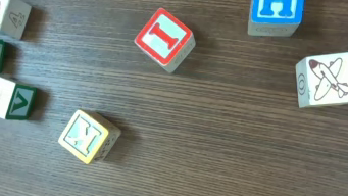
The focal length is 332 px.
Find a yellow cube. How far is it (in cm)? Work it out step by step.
Pixel: (89, 135)
Opposite edges: (69, 121), (109, 150)
Span in pixels = √((109 − 69)² + (150 − 121)²) = 49 px
Real span ≈ 3.6 cm
Depth = focal length × real span ÷ span in pixels = 332 × 3.6 ÷ 49 = 24.4 cm
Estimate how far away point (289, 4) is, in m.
0.207
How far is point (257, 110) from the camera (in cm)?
23.8
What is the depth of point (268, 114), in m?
0.236
